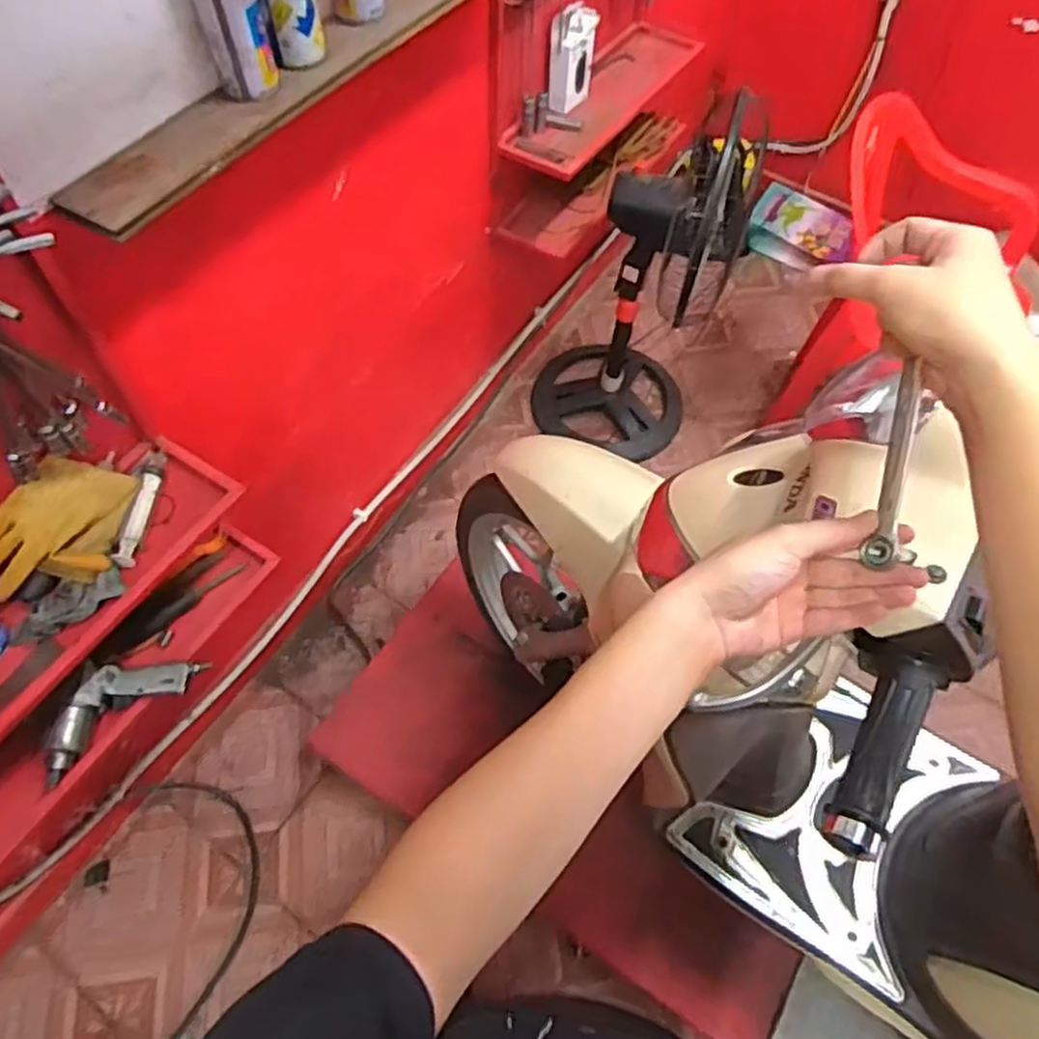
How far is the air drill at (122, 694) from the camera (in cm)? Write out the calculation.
Opposite edges: (45, 787), (208, 667)
True span ~ 26.7 cm
Apparent span = sqrt((208 - 45)**2 + (787 - 667)**2) = 202 px
Focal length ~ 760 px
Depth = focal length * true span / apparent span = 760 * 26.7 / 202 = 100.5 cm
